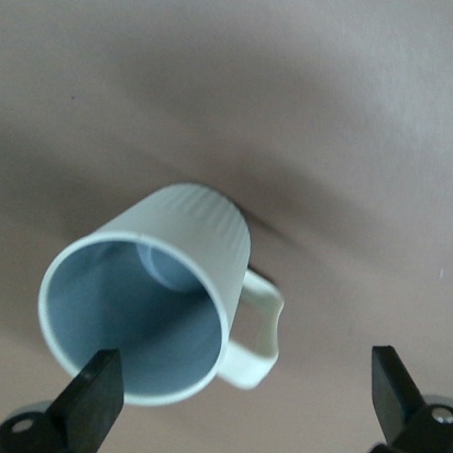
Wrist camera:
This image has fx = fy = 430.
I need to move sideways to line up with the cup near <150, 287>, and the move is 6.7 centimeters to the left.
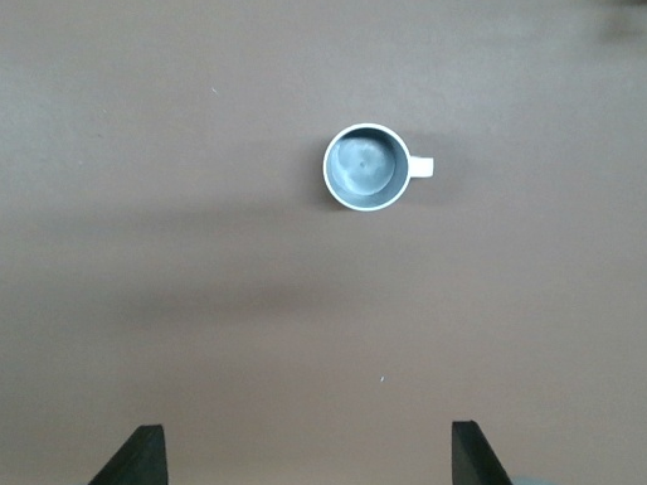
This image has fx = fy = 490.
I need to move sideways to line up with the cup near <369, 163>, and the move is 4.4 centimeters to the right.
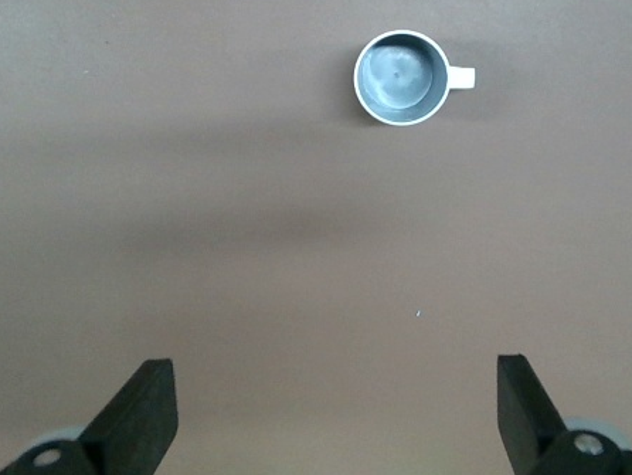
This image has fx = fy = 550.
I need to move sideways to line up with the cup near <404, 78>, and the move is 4.5 centimeters to the right.
